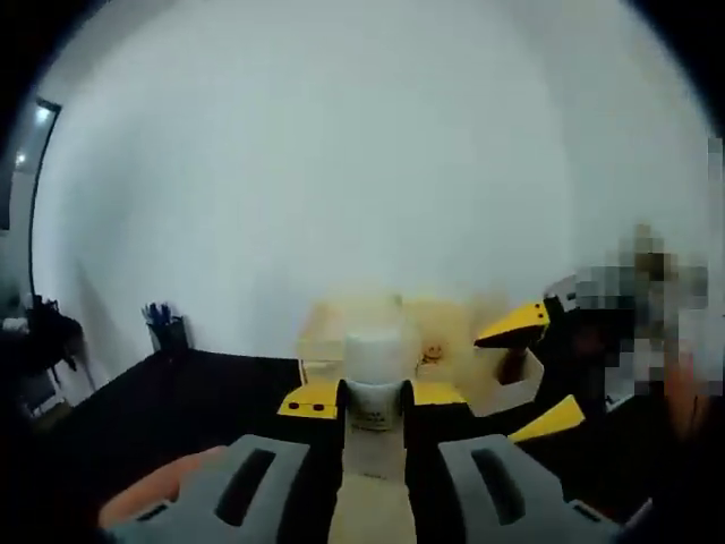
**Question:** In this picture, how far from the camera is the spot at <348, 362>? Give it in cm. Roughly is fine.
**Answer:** That's 11 cm.

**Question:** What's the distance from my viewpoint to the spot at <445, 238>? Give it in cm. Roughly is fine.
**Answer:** Roughly 47 cm from the viewpoint.

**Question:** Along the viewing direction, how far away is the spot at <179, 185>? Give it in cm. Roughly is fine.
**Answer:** Looks like 42 cm.

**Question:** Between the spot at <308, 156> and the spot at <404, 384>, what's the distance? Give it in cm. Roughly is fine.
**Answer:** About 46 cm.

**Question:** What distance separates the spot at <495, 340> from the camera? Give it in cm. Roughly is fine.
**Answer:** The camera is 14 cm from the spot at <495, 340>.

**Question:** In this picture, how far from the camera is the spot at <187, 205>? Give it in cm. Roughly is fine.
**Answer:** Roughly 43 cm.

